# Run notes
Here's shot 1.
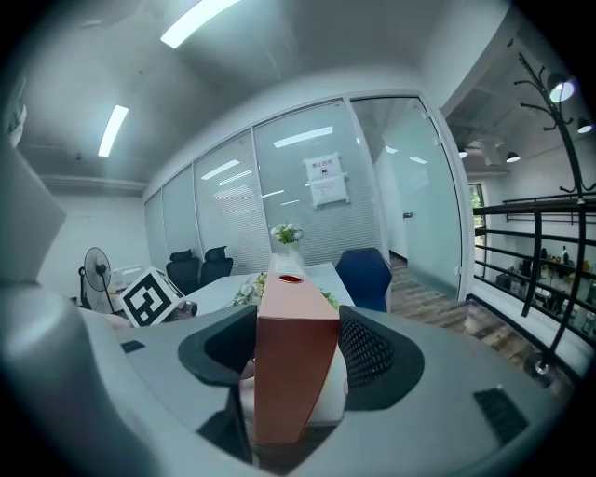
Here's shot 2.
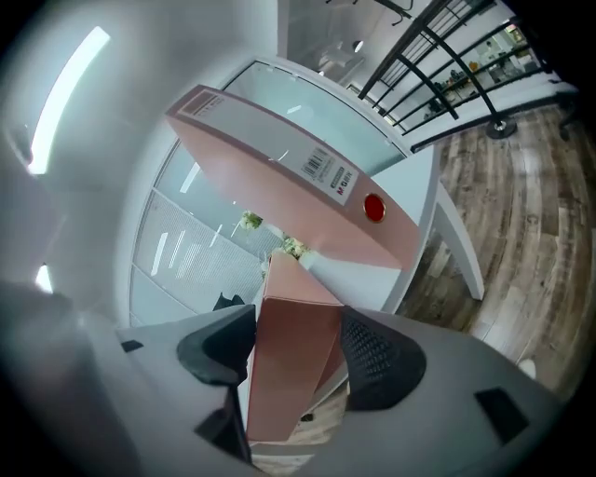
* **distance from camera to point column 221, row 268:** 4.6ft
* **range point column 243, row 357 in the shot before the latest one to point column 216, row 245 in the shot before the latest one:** 6.3ft
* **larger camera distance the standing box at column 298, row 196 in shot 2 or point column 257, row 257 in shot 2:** point column 257, row 257 in shot 2
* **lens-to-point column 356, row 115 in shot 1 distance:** 3.6ft
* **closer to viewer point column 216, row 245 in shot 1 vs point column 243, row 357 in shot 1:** point column 243, row 357 in shot 1
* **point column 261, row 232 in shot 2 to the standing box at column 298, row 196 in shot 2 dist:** 4.2ft
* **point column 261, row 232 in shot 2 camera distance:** 4.5ft
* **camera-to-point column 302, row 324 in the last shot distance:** 0.3ft
